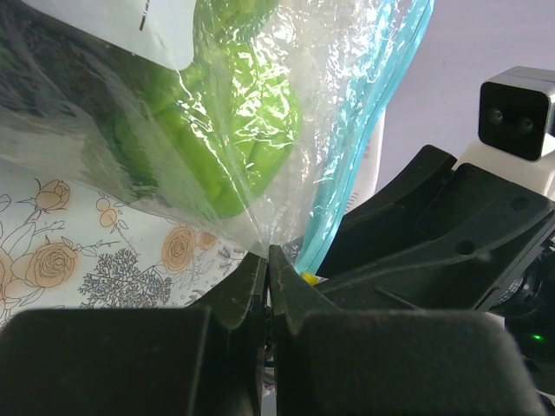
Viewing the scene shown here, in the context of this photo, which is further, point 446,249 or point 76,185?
point 76,185

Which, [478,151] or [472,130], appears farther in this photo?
[472,130]

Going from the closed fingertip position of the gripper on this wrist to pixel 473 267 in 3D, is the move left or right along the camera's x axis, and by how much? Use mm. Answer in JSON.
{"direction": "right", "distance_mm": 103}

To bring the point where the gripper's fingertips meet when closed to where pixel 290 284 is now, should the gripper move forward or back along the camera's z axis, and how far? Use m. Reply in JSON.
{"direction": "back", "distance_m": 0.053}

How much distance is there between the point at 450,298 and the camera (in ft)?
0.558

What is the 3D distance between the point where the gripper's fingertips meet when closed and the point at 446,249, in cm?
8.6

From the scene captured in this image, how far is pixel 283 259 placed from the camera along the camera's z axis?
12.1 centimetres

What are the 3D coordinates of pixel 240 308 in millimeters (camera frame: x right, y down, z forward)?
(-7, 23, 78)

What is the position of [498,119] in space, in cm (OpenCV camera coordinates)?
(13.1, -5.3, 19.4)

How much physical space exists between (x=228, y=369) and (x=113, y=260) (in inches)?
8.11

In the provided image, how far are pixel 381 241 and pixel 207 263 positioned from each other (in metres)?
0.179

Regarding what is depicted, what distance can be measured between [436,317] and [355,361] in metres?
0.010

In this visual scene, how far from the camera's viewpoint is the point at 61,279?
0.197 metres

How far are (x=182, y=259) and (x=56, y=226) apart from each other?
0.383ft

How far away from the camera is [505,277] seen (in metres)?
0.167

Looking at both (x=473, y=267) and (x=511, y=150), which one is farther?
(x=511, y=150)

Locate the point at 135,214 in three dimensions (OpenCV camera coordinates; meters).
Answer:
(-0.095, 0.002, 0.239)

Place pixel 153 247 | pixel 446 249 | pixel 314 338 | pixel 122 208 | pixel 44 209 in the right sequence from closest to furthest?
1. pixel 314 338
2. pixel 446 249
3. pixel 44 209
4. pixel 122 208
5. pixel 153 247

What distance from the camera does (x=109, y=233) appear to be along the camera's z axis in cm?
22.2

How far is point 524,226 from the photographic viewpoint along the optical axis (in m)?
0.154

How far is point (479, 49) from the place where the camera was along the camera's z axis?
634 millimetres

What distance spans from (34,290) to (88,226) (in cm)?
4.5

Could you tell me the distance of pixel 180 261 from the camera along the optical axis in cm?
29.0

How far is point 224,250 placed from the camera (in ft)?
1.142

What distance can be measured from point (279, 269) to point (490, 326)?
78mm

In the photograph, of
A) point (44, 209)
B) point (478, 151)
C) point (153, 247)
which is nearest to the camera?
point (44, 209)

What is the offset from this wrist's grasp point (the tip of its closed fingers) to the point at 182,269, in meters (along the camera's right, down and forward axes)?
(-0.075, 0.032, 0.145)
